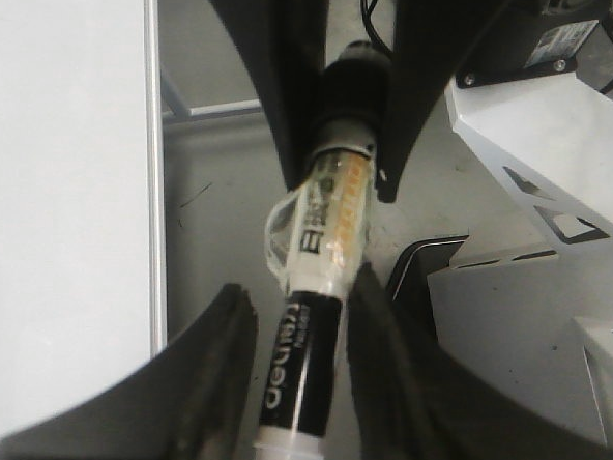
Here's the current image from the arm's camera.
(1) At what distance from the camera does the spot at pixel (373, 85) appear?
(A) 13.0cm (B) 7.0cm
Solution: A
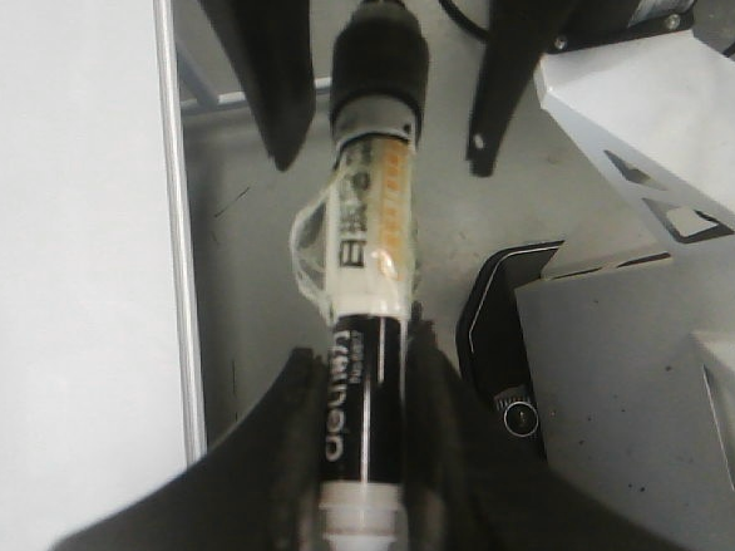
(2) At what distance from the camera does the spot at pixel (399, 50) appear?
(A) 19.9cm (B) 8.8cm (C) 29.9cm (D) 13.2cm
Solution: D
